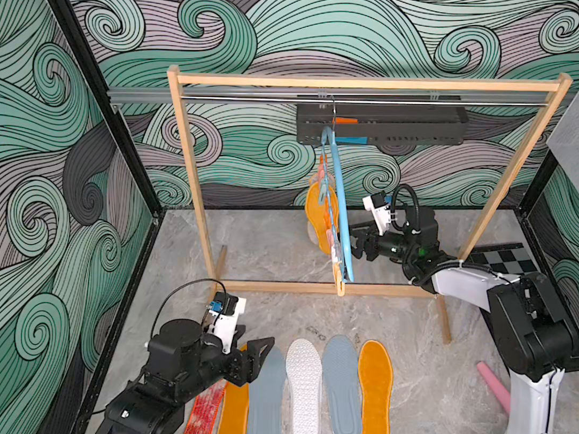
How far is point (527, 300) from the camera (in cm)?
59.7
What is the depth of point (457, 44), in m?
0.891
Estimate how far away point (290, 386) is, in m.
0.875
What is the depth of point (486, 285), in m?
0.604
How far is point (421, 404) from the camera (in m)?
0.856
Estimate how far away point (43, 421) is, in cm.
77.7
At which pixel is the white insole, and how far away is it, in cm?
(304, 368), 89.7 cm
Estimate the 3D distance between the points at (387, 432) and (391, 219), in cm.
45.2
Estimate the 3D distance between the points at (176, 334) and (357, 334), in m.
0.529
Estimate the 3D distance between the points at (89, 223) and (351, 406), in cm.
74.8
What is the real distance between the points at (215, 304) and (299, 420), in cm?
37.6
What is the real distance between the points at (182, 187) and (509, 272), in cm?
98.7
